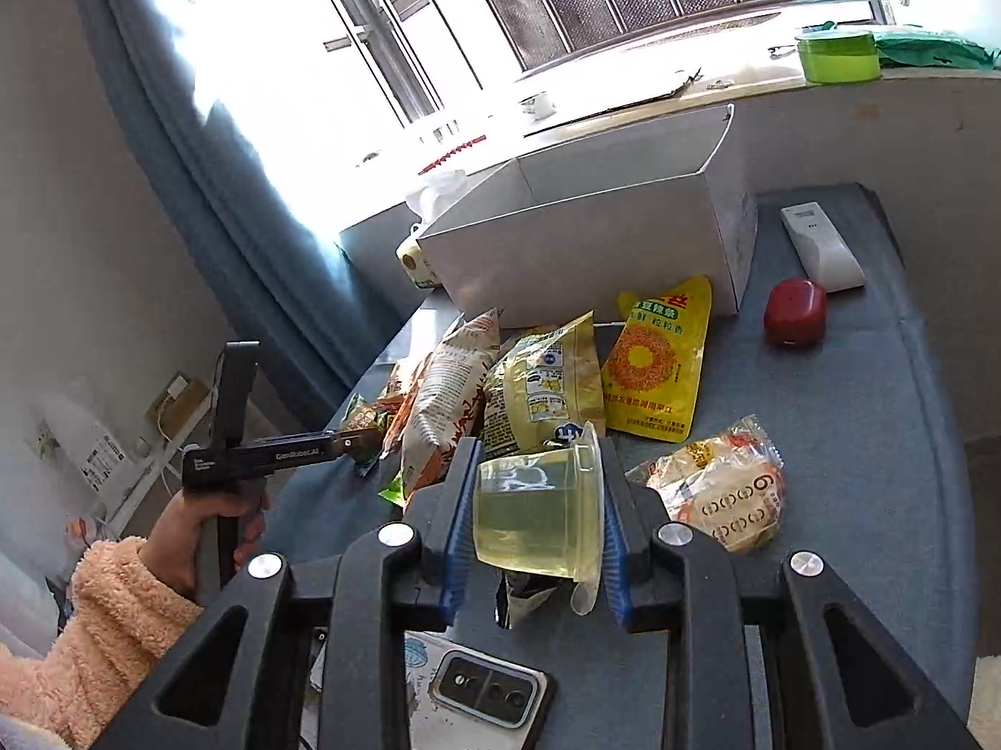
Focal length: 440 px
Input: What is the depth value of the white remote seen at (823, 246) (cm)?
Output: 29.0 centimeters.
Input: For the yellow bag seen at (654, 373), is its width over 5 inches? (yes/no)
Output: No.
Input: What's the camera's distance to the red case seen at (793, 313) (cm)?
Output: 26.3 centimeters.
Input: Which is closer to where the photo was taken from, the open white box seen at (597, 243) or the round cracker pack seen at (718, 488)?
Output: The round cracker pack.
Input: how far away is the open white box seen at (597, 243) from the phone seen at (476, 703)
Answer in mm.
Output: 317 millimeters.
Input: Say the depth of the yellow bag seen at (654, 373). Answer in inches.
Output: 11.2 inches.
